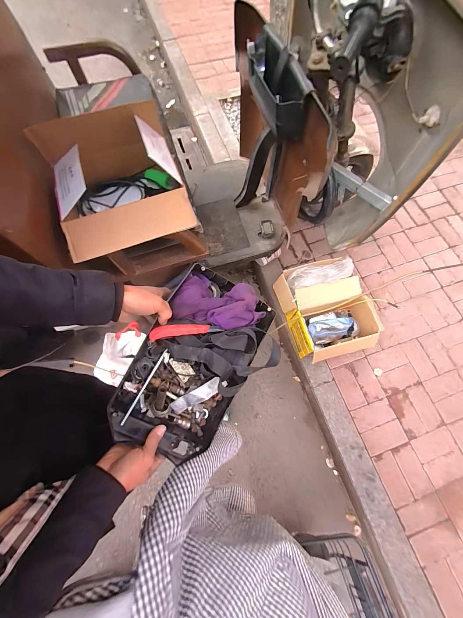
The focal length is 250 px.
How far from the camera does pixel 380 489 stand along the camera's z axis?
41.43 inches

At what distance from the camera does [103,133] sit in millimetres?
652

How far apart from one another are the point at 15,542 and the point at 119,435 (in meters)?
0.264

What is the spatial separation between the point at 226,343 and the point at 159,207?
38.8 cm

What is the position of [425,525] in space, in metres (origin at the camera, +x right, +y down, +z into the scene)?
(0.770, 0.859, 1.004)

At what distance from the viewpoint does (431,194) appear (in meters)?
1.576

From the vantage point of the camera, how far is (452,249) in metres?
1.434

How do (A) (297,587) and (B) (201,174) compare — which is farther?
(B) (201,174)

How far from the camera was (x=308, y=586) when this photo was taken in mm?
496

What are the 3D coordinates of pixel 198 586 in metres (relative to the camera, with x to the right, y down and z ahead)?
(-0.051, 0.429, 0.391)

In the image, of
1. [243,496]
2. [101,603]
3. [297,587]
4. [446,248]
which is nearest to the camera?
[101,603]

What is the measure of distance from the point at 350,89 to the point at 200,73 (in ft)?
5.881

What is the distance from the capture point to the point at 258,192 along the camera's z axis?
4.270ft

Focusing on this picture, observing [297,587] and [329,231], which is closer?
[297,587]

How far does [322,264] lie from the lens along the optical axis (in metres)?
1.197

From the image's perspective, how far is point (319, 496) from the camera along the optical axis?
1157 mm

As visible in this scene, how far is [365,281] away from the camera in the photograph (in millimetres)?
1378

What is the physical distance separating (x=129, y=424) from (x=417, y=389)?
4.240 feet

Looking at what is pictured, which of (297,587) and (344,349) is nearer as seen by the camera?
(297,587)

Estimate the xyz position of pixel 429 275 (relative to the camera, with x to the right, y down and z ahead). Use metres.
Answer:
(1.086, -0.182, 1.390)

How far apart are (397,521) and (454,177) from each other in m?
1.941

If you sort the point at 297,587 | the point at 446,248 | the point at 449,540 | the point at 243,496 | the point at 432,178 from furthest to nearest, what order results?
1. the point at 432,178
2. the point at 446,248
3. the point at 449,540
4. the point at 243,496
5. the point at 297,587

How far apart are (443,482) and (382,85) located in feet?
4.987
